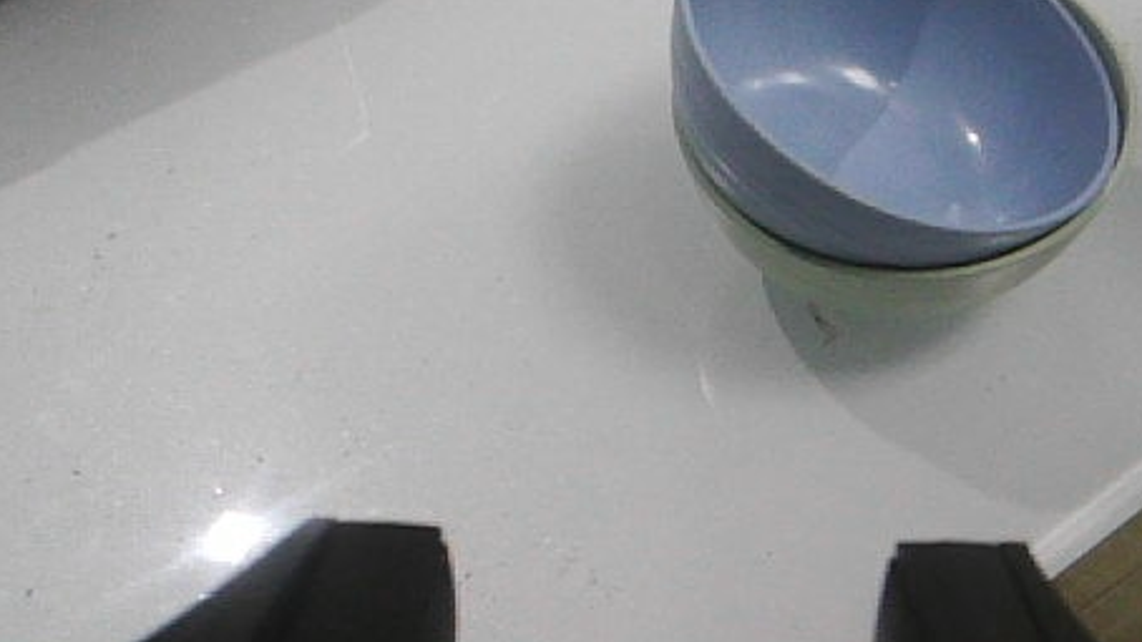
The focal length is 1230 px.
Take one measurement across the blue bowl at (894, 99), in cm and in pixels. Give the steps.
True size ≈ 13.5 cm
Edge pixels: (673, 60), (1118, 103)
Size in the image = √((1118 - 673)² + (103 - 60)²) = 447 px
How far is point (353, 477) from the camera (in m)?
0.372
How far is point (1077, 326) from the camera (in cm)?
38.7
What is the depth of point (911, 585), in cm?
10.8
